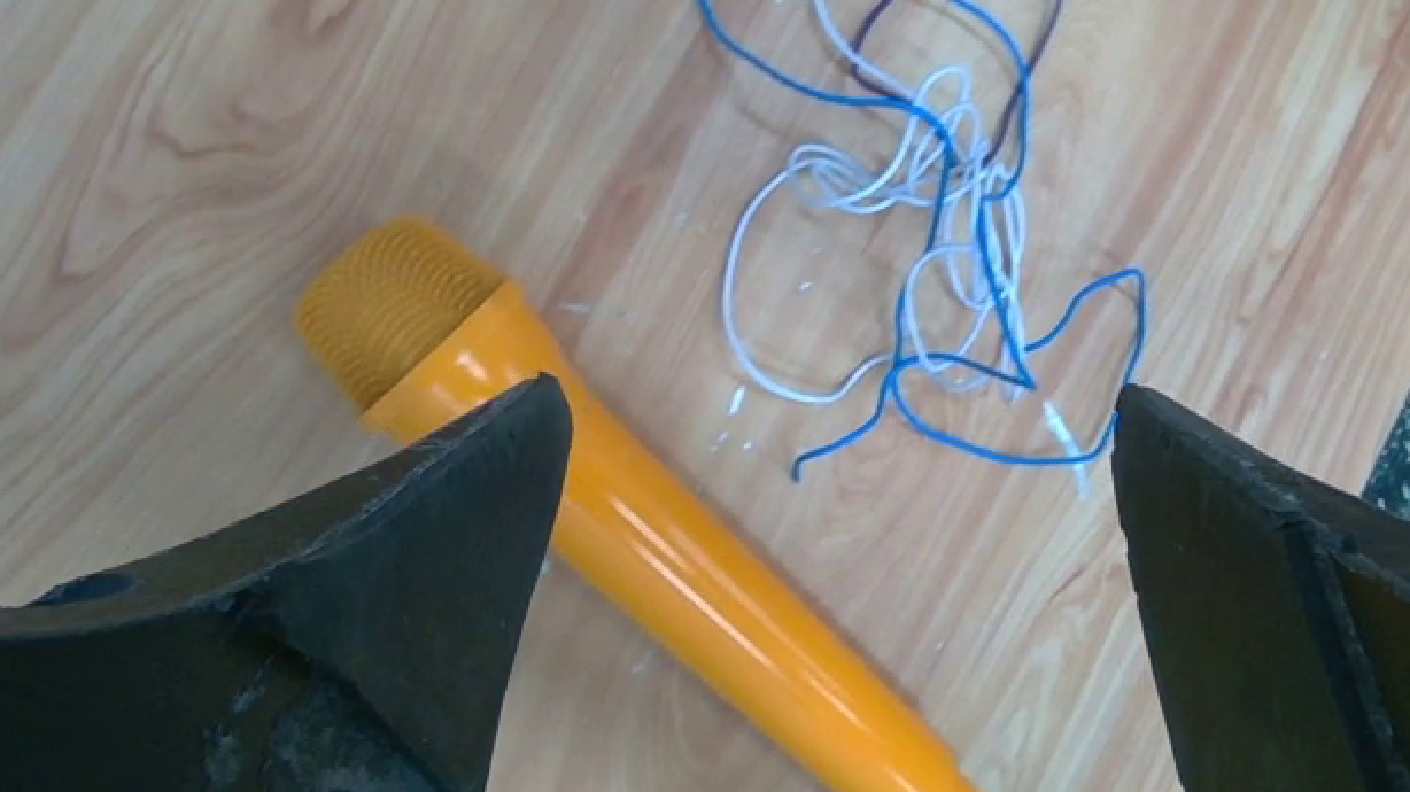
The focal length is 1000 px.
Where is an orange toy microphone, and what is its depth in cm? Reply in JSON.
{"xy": [423, 331], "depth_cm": 22.0}
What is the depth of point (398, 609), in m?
0.093
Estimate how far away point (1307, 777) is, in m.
0.088
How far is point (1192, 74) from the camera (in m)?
0.322
